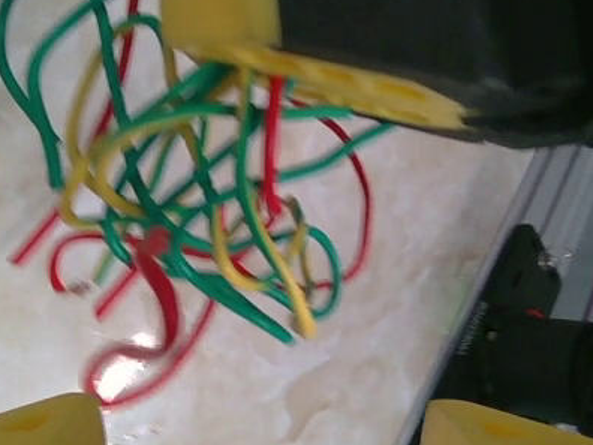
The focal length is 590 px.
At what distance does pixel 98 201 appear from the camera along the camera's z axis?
228mm

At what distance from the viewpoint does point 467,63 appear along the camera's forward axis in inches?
3.39

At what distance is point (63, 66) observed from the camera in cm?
22.0

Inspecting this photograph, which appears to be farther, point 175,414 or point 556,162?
point 556,162

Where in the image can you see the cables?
[195, 192]

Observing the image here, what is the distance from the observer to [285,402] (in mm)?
288

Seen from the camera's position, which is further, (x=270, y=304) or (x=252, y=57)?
(x=270, y=304)

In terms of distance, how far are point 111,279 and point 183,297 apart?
0.034 meters

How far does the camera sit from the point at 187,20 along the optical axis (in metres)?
0.112

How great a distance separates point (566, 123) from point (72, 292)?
18.1 cm

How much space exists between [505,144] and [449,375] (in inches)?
11.04

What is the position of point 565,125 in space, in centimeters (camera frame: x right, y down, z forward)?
(4.7, -1.7, 10.6)

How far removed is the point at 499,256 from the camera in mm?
419

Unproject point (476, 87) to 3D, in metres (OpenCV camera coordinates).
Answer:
(0.026, -0.020, 0.087)

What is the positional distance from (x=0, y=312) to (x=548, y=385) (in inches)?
11.63

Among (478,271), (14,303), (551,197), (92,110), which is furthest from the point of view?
(551,197)

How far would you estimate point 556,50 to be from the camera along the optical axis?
0.088 metres

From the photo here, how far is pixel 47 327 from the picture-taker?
0.700ft
